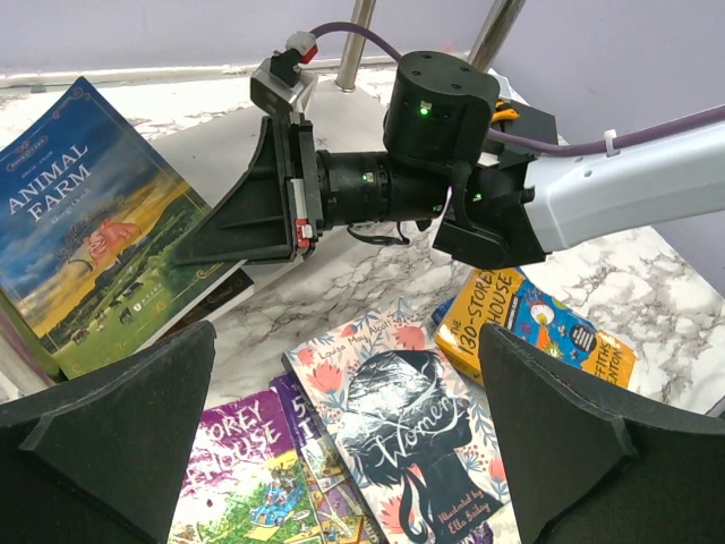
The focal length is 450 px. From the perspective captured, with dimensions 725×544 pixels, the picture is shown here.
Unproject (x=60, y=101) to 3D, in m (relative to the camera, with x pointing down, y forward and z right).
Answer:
(-0.140, 0.348, -0.243)

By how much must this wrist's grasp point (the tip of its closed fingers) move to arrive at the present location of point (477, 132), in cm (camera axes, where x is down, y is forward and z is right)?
(-11.5, 14.4, 8.0)

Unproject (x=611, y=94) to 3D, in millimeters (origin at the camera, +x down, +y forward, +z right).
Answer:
(-314, 755, 421)

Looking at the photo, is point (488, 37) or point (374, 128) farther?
point (374, 128)

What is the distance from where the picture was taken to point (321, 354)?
0.391 metres

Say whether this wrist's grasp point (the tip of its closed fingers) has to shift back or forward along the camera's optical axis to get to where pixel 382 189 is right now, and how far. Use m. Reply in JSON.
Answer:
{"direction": "forward", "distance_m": 0.183}

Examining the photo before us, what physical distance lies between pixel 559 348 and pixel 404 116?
1.003 feet

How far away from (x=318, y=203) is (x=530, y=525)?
24.1cm

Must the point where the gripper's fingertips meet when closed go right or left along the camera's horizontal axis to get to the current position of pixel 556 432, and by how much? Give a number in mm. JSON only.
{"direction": "right", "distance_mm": 46}

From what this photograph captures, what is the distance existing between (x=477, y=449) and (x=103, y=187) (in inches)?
14.17

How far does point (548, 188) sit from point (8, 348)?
1.105 ft

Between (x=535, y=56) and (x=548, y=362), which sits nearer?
(x=548, y=362)

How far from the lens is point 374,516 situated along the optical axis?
330 mm

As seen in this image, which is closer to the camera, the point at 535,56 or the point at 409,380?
the point at 409,380

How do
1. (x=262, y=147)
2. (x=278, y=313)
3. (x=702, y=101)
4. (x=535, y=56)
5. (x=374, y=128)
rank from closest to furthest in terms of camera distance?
1. (x=262, y=147)
2. (x=278, y=313)
3. (x=374, y=128)
4. (x=702, y=101)
5. (x=535, y=56)

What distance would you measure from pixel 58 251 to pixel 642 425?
35.9 cm

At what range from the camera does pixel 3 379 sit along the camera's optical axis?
28.5 cm

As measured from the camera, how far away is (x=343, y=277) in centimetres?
50.1

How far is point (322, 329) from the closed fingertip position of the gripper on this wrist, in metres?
0.311

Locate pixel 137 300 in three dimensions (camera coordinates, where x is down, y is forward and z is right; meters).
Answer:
(0.016, 0.299, -0.155)

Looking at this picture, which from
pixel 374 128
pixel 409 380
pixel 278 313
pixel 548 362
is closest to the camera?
pixel 548 362

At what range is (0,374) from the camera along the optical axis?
285 mm

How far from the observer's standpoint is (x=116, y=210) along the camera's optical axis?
0.321m

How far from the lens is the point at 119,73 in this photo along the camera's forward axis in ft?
1.916

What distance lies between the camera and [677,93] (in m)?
0.677

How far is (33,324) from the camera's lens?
294 millimetres

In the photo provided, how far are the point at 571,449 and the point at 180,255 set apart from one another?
278mm
